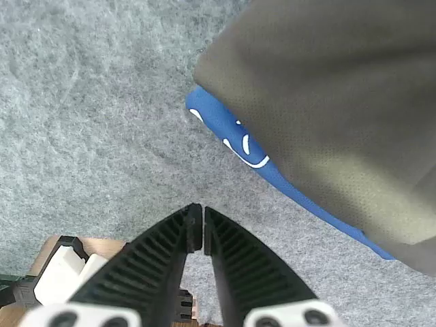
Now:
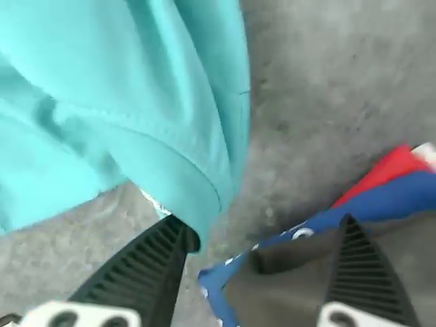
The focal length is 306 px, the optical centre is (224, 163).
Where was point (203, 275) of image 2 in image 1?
[189, 95]
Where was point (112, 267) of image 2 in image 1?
on the gripper
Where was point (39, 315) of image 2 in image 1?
on the gripper
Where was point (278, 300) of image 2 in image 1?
[253, 40]
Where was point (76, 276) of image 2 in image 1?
[90, 169]
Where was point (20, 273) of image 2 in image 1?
[42, 186]
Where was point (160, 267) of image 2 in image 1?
on the gripper
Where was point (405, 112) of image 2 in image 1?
out of view
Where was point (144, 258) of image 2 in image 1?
on the gripper
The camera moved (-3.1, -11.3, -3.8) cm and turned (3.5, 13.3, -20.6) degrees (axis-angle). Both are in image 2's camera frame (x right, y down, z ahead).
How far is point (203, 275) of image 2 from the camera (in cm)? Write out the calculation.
In image 1: (189, 95)
Lens distortion: small
Without the rotation = (189, 95) rotated by (-3.5, -13.3, 20.6) degrees = (141, 90)
Disparity in y = 90 − 275 = -185 px
Pixels from centre = 90 − 163 = -73 px
Depth = (focal length × move down − pixels from centre × move ahead) ÷ disparity = (306 × (-11.3) − (-73) × (-3.8)) ÷ (-185) = (-3457.8 − 277.4) ÷ (-185) = -3735.2 ÷ (-185) = 20.2 cm
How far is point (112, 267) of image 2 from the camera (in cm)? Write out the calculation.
In image 1: it moves with the camera, so can't triangulate
Depth by eye ≈ 9.1 cm
